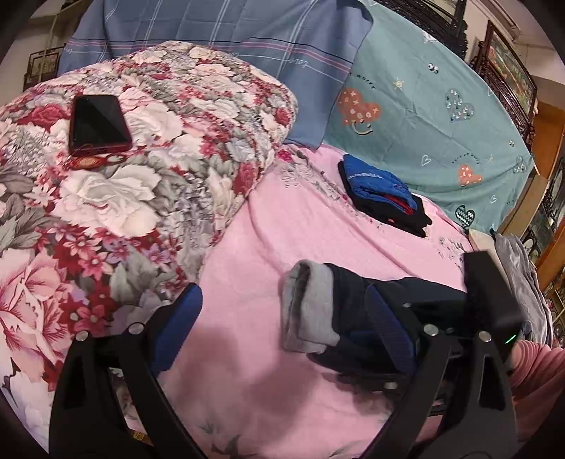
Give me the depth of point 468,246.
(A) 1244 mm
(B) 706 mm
(B) 706 mm
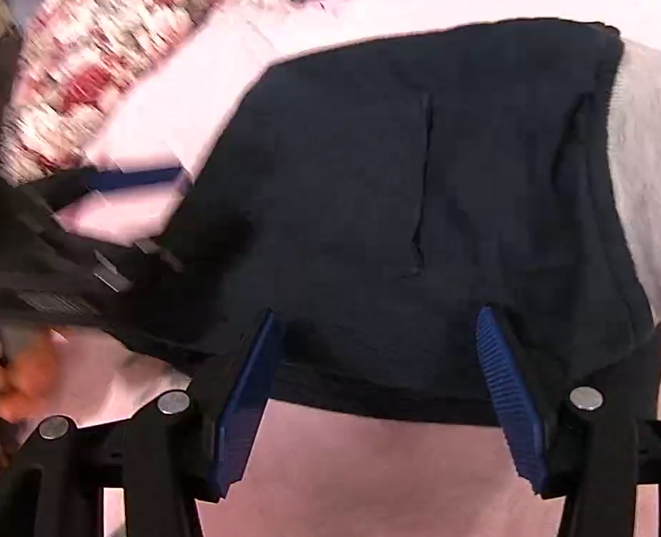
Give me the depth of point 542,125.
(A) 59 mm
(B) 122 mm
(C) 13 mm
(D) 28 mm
(B) 122 mm
